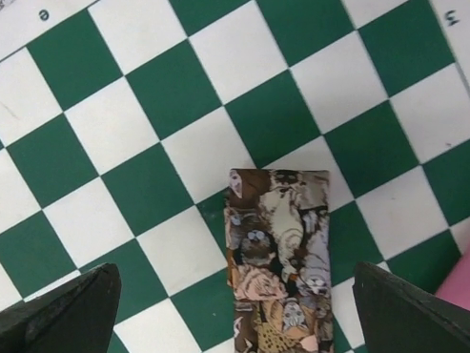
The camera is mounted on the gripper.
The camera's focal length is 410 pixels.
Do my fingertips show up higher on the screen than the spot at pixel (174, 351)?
Yes.
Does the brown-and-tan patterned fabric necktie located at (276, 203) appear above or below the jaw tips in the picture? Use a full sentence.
In the picture, the brown-and-tan patterned fabric necktie located at (276, 203) is above the jaw tips.
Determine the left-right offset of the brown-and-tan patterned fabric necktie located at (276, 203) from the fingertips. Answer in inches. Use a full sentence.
To be in line with the brown-and-tan patterned fabric necktie located at (276, 203), the fingertips should slide 0.7 inches to the right.
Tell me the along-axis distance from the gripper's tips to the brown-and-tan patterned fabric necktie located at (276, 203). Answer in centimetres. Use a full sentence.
Depth-wise, along the approach, the brown-and-tan patterned fabric necktie located at (276, 203) lies in front of the fingers by 3.9 centimetres.
